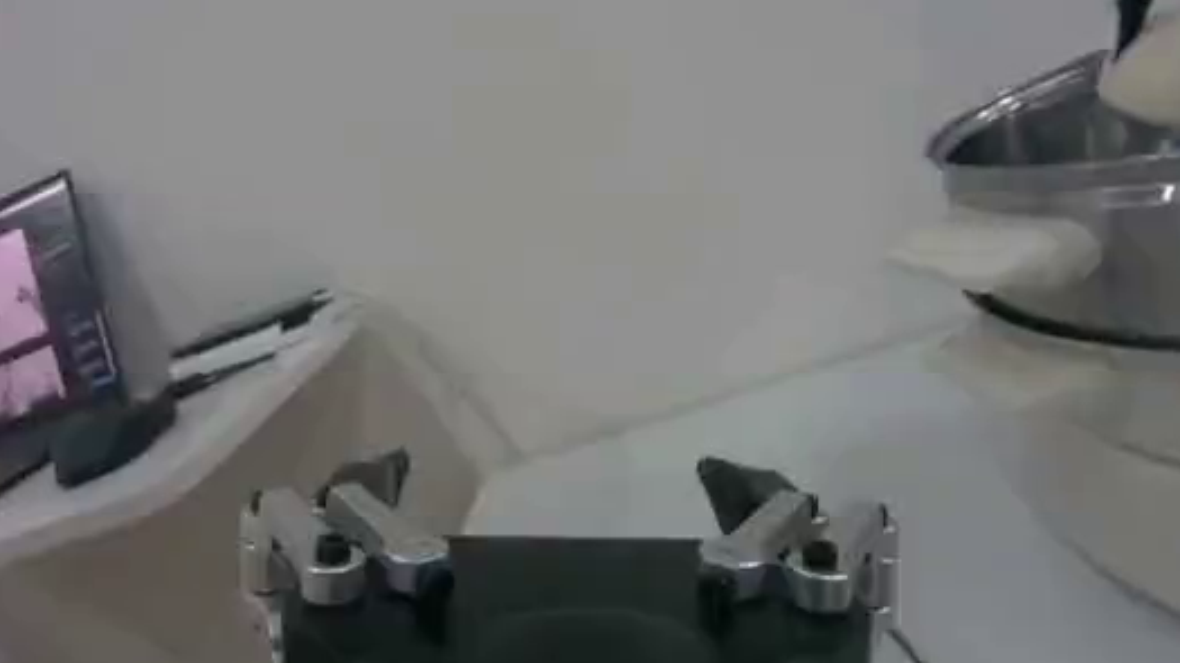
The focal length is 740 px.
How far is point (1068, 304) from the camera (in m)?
0.293
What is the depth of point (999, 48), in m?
0.613
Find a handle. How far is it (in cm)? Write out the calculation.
Position in the image: (990, 252)
Edges: (903, 243), (1097, 264)
Span in the image = sqrt((1097 - 903)**2 + (264 - 243)**2) = 195 px
Real span ~ 7.8 cm
Distance = focal length * real span / span in the image = 740 * 7.8 / 195 = 29.6 cm
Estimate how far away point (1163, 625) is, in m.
0.331
